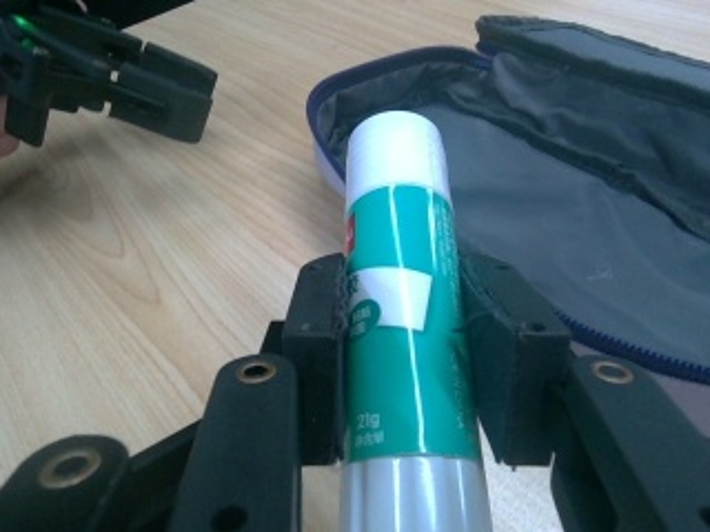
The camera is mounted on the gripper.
Estimate the true distance between point [132, 191] and point [504, 200]. Measure in m. Number only.
0.196

camera to point [526, 231] distance pls
Measure in m. Number only.
0.206

Can you tell how far point [504, 200] is from the camera (m)? Number only.
0.219

Estimate how far from the lens point [72, 63] is. Measure in m. Number only.
0.195

Work out whether point [637, 224] or point [371, 338] is the more distant one.
point [637, 224]

From the camera's point of view, is point [132, 191] more than 0.5 metres away?
No

Depth reading at point [318, 176] (m)? Number only.
0.257

